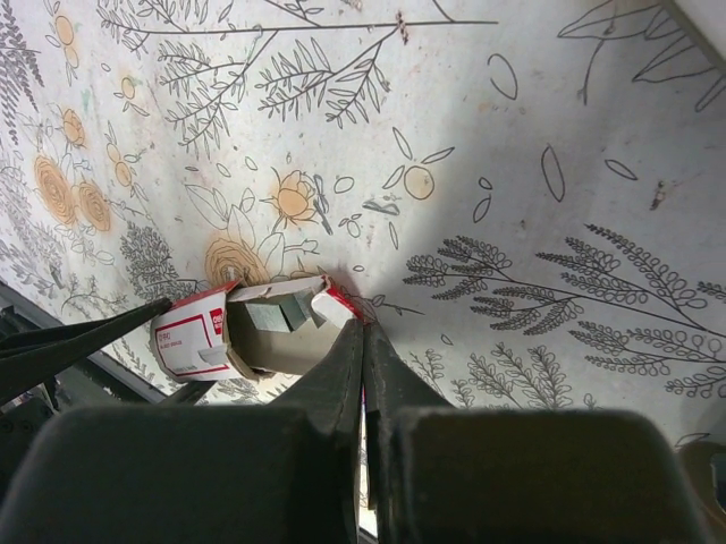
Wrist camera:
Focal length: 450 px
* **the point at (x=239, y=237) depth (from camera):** 17.3 centimeters
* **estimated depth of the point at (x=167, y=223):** 19.8 centimeters
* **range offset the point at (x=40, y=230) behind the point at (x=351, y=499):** 22.3 centimeters
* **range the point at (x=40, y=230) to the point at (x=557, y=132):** 31.4 centimeters
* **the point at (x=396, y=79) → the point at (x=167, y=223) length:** 13.1 centimeters
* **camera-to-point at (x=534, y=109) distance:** 9.8 centimeters
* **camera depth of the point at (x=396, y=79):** 11.3 centimeters
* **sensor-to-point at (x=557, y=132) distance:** 9.7 centimeters
